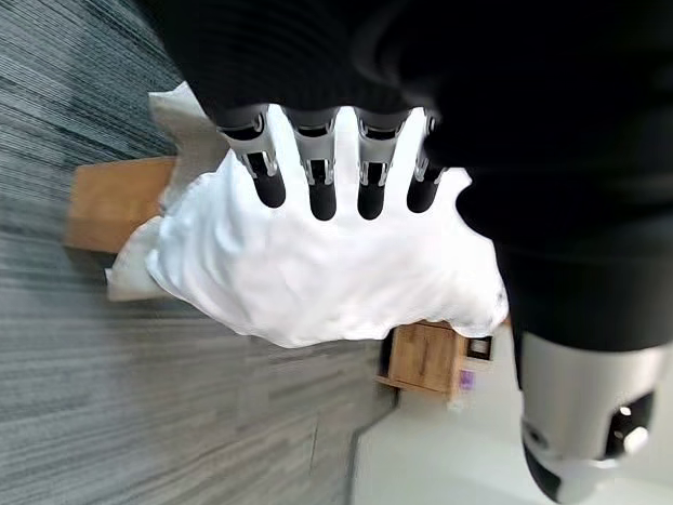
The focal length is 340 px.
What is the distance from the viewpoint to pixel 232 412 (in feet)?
3.105

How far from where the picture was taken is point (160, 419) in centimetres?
76.9

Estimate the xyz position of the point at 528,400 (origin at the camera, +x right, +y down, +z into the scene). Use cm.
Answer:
(4.6, 3.6, 7.8)

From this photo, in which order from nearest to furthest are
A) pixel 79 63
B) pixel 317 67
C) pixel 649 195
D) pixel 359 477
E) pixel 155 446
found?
1. pixel 649 195
2. pixel 317 67
3. pixel 79 63
4. pixel 155 446
5. pixel 359 477

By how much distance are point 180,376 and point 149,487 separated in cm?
25.4

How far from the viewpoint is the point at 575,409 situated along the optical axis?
6.8 centimetres

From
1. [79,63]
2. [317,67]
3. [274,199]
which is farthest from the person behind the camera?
[79,63]

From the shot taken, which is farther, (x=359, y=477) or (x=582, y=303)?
(x=359, y=477)

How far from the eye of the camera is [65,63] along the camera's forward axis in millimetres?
563

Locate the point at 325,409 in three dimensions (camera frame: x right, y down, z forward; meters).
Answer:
(-0.046, 0.640, 1.347)

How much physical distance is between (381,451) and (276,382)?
0.740 meters

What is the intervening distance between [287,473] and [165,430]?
0.609m

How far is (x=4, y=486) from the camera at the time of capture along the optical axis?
52.4 cm

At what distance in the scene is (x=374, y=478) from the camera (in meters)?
1.466

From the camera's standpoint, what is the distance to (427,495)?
54.11 inches

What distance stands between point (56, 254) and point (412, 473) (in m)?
1.497

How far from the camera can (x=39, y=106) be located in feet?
1.778

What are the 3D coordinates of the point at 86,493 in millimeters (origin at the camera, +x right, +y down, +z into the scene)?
(-488, 470, 642)

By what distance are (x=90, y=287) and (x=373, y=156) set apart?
2.176 ft

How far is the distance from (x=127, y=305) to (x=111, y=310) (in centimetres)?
2.8

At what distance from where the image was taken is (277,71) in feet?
0.236

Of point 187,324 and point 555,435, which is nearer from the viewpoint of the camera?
point 555,435

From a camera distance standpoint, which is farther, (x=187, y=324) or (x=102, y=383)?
(x=187, y=324)
